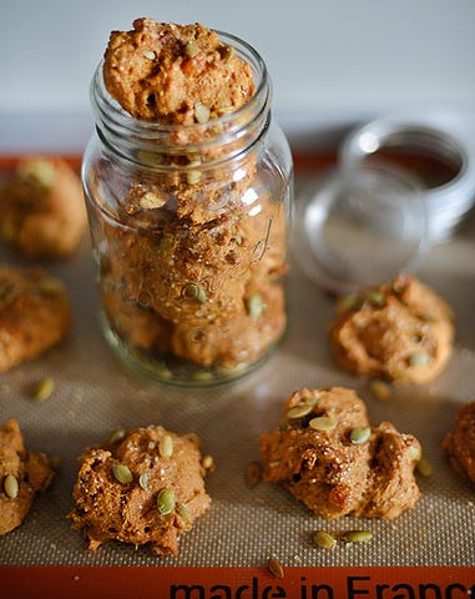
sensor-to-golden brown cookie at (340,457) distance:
0.436m.
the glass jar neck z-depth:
0.408m.
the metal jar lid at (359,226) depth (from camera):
0.561m.
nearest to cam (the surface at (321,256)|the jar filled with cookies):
The jar filled with cookies.
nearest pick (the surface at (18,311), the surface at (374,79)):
The surface at (18,311).
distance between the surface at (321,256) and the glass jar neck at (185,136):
0.157m.
